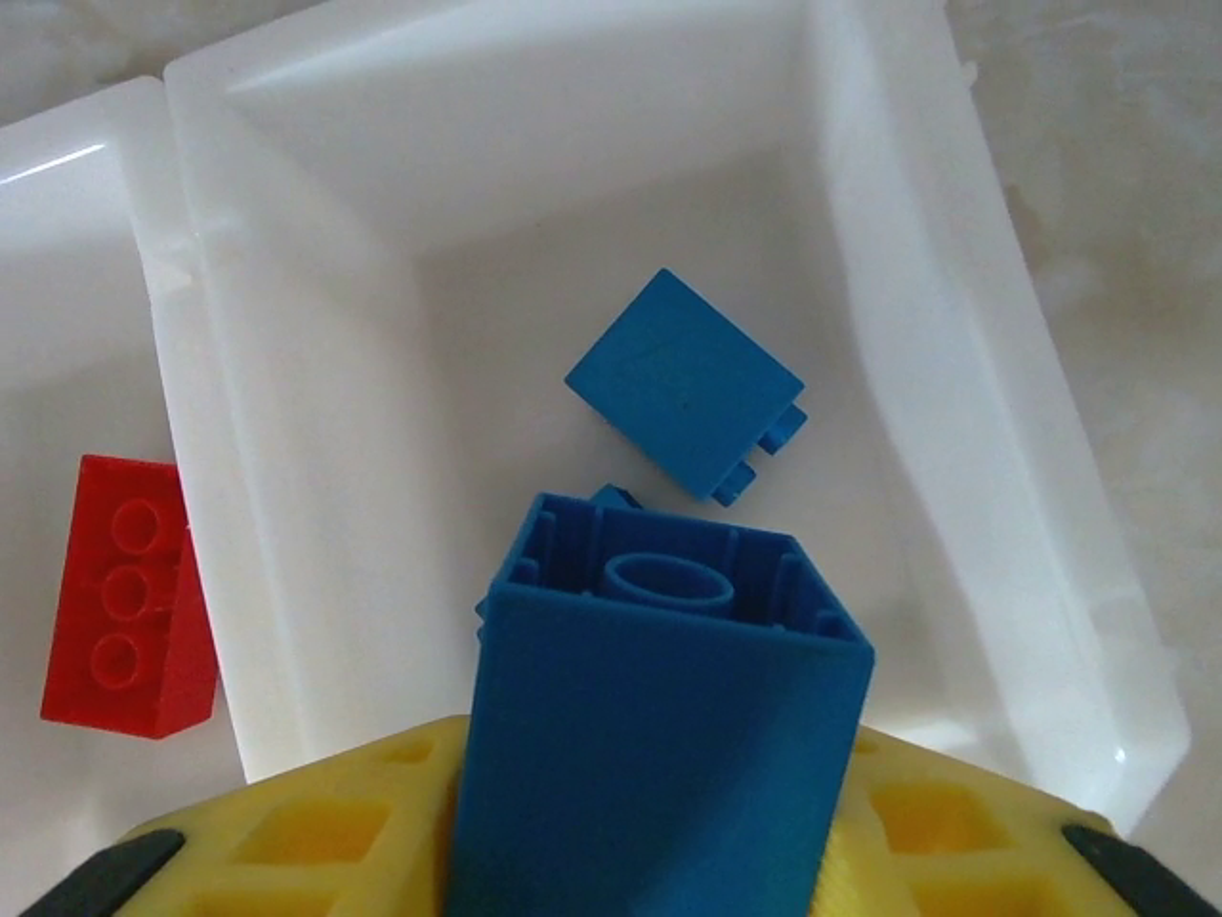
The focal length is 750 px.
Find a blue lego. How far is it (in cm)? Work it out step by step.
Pixel: (673, 679)
Endpoints: (473, 701), (848, 753)
Size in the image = sqrt((848 - 473)^2 + (753 - 701)^2) = 379 px
True size ≈ 3.2 cm
Depth = focal length * true size / size in the image = 750 * 3.2 / 379 = 6.3 cm
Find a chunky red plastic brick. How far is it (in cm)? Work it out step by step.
Pixel: (134, 658)
Endpoints: (123, 733), (166, 465)
Size in the image = sqrt((166 - 123)^2 + (733 - 465)^2) = 271 px
True size ≈ 6.4 cm
Depth = focal length * true size / size in the image = 750 * 6.4 / 271 = 17.7 cm
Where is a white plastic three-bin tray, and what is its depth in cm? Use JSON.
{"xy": [375, 214], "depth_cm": 16.5}
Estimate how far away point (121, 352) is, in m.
0.20
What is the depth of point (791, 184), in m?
0.19
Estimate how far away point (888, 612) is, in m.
0.18
